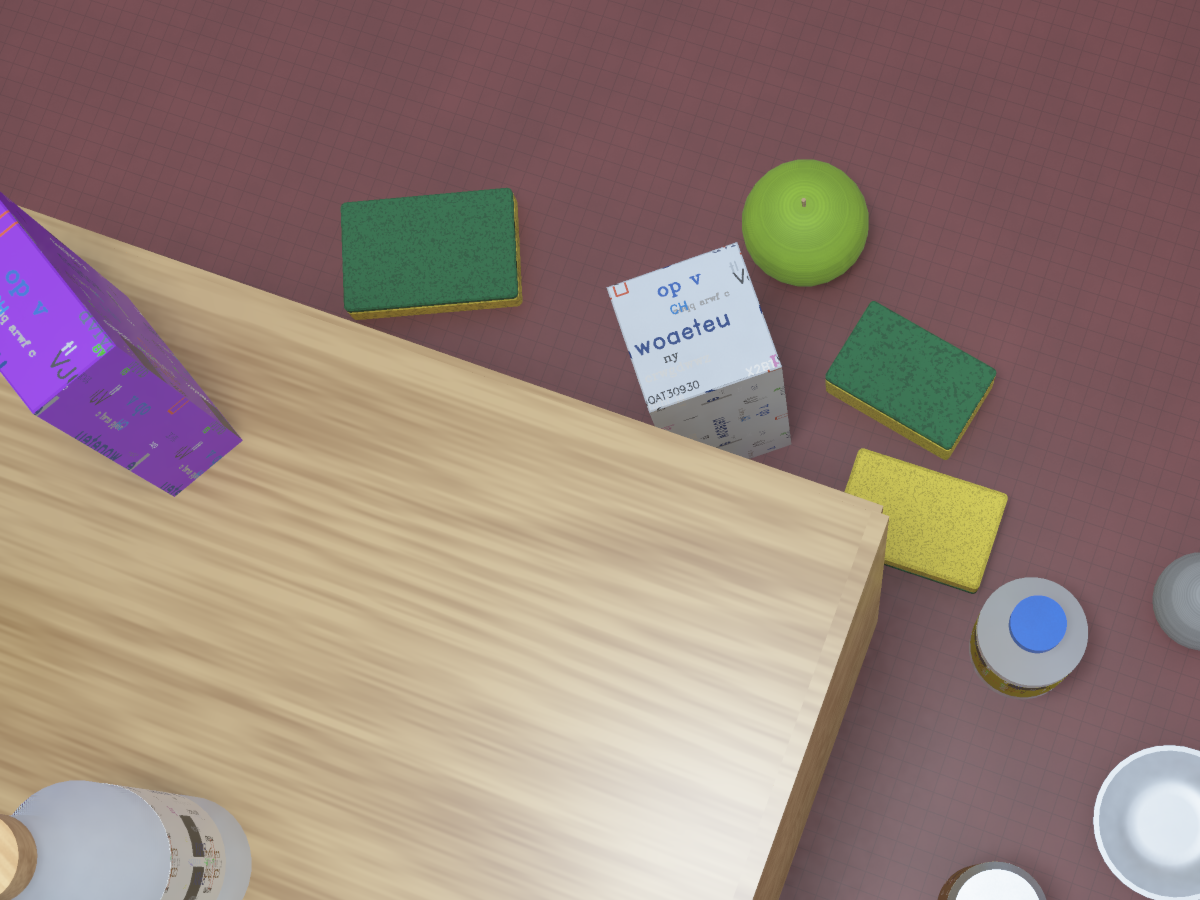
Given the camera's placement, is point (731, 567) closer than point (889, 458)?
Yes

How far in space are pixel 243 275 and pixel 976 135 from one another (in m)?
0.47

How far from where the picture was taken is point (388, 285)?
134.8 cm

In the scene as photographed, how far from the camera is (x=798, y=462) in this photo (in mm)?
1321

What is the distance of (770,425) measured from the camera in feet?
4.11

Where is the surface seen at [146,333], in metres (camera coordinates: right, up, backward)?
(-0.197, 0.051, -0.941)

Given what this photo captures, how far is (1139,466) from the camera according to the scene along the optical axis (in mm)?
1298

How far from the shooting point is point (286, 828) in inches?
36.80

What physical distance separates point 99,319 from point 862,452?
59.0 cm

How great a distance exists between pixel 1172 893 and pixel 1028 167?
1.464ft

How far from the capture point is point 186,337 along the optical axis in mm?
985

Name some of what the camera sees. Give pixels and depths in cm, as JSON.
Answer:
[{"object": "box", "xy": [705, 353], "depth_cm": 113.3}]

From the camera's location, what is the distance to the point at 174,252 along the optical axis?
4.574ft

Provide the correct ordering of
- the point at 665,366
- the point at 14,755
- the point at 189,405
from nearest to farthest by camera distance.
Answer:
the point at 189,405 → the point at 14,755 → the point at 665,366

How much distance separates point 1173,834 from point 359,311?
1.906 feet

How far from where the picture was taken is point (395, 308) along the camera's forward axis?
1.35m

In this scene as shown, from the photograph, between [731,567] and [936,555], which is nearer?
[731,567]

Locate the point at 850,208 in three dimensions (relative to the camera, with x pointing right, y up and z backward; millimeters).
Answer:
(149, 144, -1286)
